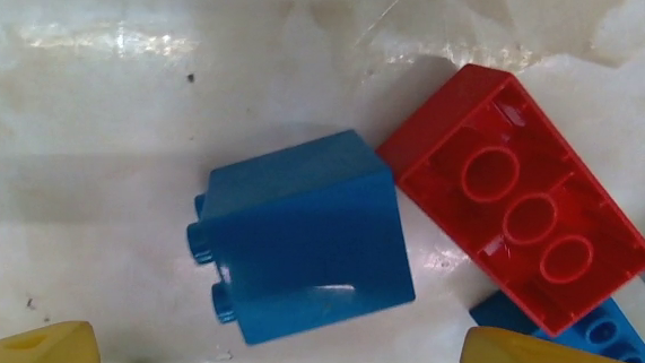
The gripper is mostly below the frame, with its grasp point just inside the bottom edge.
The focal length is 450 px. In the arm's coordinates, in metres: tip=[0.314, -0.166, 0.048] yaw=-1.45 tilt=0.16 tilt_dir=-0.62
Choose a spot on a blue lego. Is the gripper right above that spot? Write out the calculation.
Blue lego: pixel (301, 238)
Going straight down, the gripper lands at: (278, 340)
Error right in the picture: about 0.004 m
Error up in the picture: about 0.025 m
Picture right, in the arm's axes = (cos(yaw), sin(yaw)) = (cos(-1.45), sin(-1.45)) = (0.121, -0.993)
Picture up, in the arm's axes = (-sin(yaw), cos(yaw)) = (0.993, 0.121)
Move = error right * picture right + error up * picture up = 0.004 * (0.121, -0.993) + 0.025 * (0.993, 0.121) = (0.025, -0.001) m
New position = tip + move = (0.314, -0.166) + (0.025, -0.001) = (0.339, -0.167) m
Distance to move = sqrt(0.025^2 + (-0.001)^2) = 0.025 m
Lined up (within 0.02 m)? 0.025 >= 0.02, so no
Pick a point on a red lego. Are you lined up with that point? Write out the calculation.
Red lego: pixel (515, 215)
Going straight down, the gripper lands at: (278, 340)
Error right in the picture: about 0.058 m
Error up in the picture: about 0.022 m
Picture right, in the arm's axes = (cos(yaw), sin(yaw)) = (cos(-1.45), sin(-1.45)) = (0.121, -0.993)
Picture up, in the arm's axes = (-sin(yaw), cos(yaw)) = (0.993, 0.121)
Move = error right * picture right + error up * picture up = 0.058 * (0.121, -0.993) + 0.022 * (0.993, 0.121) = (0.029, -0.055) m
New position = tip + move = (0.314, -0.166) + (0.029, -0.055) = (0.343, -0.221) m
Distance to move = sqrt(0.029^2 + (-0.055)^2) = 0.062 m
Lined up (within 0.02 m)? 0.062 >= 0.02, so no
